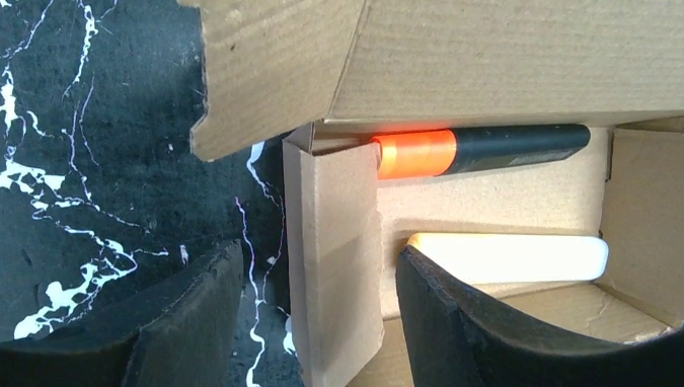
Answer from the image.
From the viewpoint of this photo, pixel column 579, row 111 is 16.4cm away.
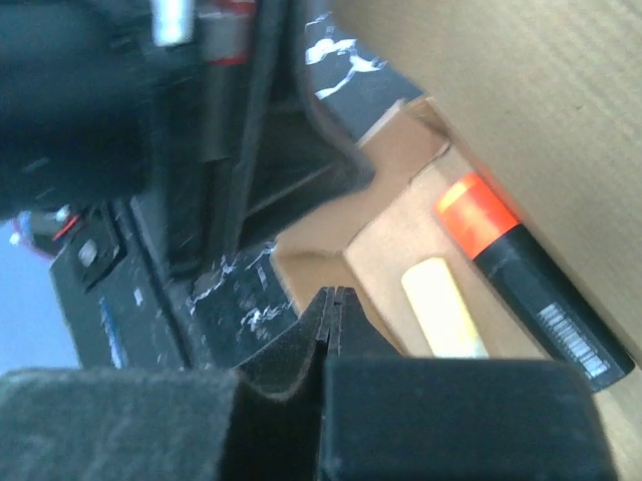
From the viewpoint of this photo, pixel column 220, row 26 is 8.7cm away.
